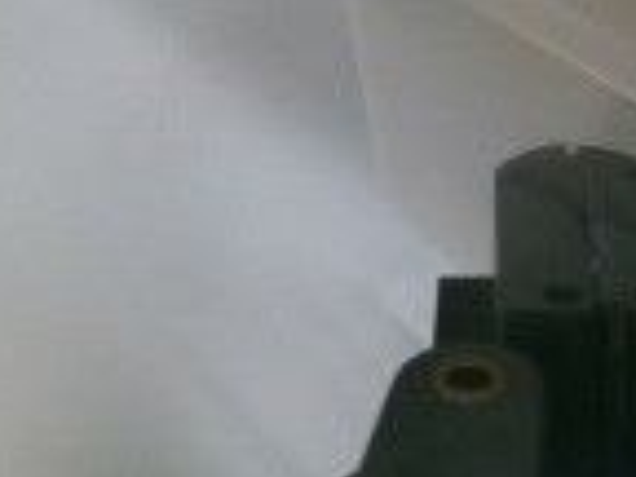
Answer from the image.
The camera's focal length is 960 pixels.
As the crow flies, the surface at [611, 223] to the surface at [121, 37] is 21.4 centimetres.
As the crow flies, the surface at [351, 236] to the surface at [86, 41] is 11.5 centimetres.
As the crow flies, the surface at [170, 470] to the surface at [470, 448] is 11.7 centimetres.
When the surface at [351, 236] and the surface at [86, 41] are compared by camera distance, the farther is the surface at [86, 41].
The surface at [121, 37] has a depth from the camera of 27.6 centimetres.
